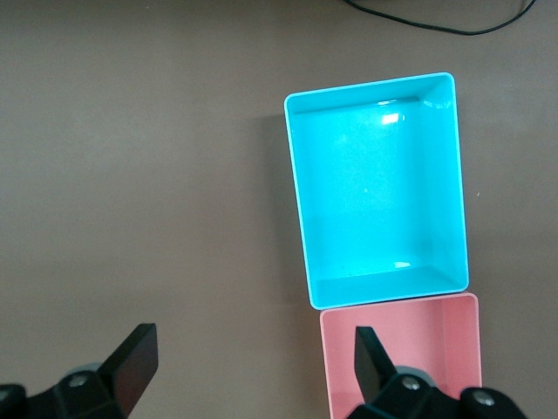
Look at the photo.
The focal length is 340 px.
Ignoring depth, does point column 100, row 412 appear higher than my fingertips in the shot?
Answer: no
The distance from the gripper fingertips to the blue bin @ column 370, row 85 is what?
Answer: 41.0 cm
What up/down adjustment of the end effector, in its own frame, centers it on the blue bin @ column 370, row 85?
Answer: up by 19.9 cm
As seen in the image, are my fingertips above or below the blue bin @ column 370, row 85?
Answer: below
